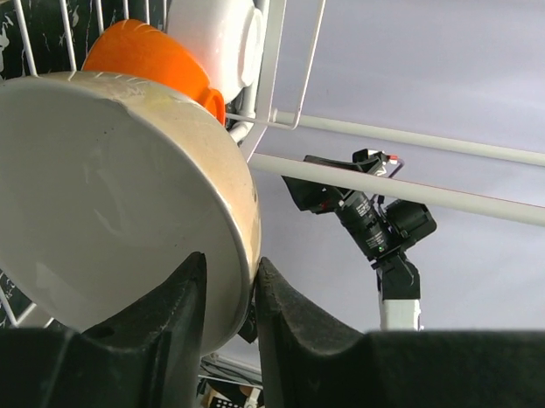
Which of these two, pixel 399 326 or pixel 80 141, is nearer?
pixel 80 141

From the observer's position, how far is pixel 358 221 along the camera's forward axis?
627 mm

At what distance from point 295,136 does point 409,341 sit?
0.916 m

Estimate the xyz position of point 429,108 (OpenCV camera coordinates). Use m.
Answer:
(0.353, -0.216, 0.897)

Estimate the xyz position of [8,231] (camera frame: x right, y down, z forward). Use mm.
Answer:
(-108, 11, 143)

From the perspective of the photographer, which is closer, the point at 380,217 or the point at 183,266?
the point at 183,266

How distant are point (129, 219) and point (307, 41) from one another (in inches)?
34.53

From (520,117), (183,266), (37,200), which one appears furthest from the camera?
(520,117)

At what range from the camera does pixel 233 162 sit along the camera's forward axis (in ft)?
0.403

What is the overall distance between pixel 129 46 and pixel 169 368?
18.8 centimetres

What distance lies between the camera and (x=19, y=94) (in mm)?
107

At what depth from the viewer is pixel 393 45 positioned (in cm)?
90.0

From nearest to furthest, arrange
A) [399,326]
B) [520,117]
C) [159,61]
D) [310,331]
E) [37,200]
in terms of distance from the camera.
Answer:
[310,331] → [37,200] → [159,61] → [399,326] → [520,117]

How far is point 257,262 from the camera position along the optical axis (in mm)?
122

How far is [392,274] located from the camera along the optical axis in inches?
24.42

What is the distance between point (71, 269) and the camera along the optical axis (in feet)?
0.524

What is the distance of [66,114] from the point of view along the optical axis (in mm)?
118

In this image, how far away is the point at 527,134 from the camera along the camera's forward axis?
0.876 meters

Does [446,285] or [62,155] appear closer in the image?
[62,155]

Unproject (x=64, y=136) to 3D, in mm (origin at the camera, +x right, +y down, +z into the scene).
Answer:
(-73, -24, 126)

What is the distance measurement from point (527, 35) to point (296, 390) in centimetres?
104.9

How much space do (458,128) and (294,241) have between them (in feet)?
1.479

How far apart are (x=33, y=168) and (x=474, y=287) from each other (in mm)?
976
